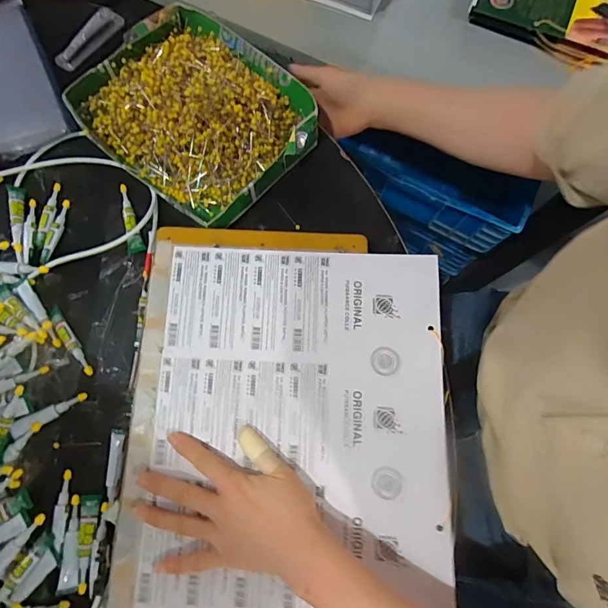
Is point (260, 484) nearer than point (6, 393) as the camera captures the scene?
Yes

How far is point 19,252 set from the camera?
1.496 ft

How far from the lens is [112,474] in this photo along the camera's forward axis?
1.311 ft

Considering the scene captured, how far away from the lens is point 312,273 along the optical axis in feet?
1.414

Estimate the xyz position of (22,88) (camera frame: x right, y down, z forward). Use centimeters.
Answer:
(-34.5, -26.4, 49.9)

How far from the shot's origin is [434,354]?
0.408 metres

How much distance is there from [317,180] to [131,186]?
0.223m

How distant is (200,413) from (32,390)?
190mm

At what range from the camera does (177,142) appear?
473mm

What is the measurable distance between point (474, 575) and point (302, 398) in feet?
0.930

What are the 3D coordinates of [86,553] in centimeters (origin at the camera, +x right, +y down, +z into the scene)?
(-20.6, 23.6, 37.9)

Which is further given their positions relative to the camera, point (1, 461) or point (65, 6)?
point (65, 6)

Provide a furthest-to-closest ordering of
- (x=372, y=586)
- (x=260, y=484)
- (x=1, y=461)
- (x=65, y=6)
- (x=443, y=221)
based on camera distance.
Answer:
(x=443, y=221), (x=65, y=6), (x=1, y=461), (x=260, y=484), (x=372, y=586)

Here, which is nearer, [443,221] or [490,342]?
[490,342]

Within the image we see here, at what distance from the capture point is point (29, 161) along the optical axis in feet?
1.611

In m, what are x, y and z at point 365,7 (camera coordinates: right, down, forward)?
(0.080, -0.392, 0.557)

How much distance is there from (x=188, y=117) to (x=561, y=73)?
0.496 m

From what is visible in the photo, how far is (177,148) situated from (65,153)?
14.7 centimetres

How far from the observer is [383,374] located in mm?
404

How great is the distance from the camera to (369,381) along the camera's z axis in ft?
1.323

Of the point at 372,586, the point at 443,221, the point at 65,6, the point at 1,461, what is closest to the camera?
the point at 372,586

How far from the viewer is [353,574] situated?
312 millimetres

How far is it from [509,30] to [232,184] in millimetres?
423
